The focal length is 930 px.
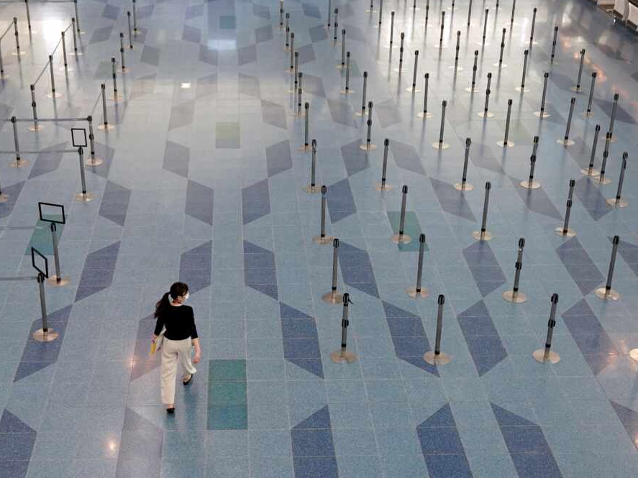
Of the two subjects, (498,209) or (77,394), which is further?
(498,209)

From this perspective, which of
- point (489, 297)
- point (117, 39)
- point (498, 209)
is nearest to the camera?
point (489, 297)

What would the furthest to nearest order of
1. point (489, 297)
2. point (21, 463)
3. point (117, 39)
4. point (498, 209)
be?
point (117, 39) → point (498, 209) → point (489, 297) → point (21, 463)

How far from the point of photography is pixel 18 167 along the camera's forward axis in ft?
41.7

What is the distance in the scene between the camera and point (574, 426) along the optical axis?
26.6 feet

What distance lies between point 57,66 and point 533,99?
848cm

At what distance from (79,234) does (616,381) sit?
6.22 meters

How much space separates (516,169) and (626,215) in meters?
1.73

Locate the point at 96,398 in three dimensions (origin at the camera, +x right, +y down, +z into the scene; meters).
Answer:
(-2.01, 1.44, 8.22)

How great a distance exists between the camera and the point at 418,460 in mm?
7650

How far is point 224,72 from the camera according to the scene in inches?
663

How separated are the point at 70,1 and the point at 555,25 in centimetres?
1093

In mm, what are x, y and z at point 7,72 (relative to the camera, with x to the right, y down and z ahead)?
(-5662, -3040, 16551)

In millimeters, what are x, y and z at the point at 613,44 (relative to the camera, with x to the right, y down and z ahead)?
(5773, -3822, 18828)

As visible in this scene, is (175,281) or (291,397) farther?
(175,281)

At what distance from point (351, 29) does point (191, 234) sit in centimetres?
969

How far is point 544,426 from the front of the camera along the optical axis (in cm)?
810

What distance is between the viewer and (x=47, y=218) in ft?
34.8

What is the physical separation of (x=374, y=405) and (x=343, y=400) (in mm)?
278

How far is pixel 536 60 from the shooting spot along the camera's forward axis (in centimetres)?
1765

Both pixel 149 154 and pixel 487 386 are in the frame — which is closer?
pixel 487 386

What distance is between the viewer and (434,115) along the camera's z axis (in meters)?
14.9

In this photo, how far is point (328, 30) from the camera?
1935 centimetres
